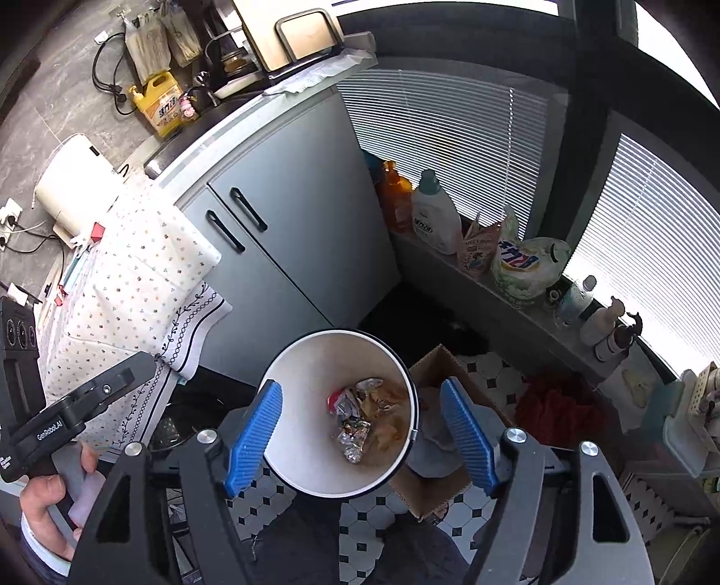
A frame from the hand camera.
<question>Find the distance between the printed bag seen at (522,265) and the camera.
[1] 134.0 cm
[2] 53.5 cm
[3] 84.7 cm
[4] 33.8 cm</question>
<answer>2</answer>
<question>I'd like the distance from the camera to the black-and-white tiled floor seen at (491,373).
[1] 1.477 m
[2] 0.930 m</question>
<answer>2</answer>
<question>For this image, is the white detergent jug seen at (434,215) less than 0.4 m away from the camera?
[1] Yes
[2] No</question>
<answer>2</answer>
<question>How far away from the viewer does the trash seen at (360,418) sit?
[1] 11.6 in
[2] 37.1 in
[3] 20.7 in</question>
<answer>3</answer>
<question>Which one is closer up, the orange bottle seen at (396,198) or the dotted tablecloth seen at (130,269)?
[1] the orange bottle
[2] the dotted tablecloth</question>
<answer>2</answer>
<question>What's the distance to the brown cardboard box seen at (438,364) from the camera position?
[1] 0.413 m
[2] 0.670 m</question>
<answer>2</answer>
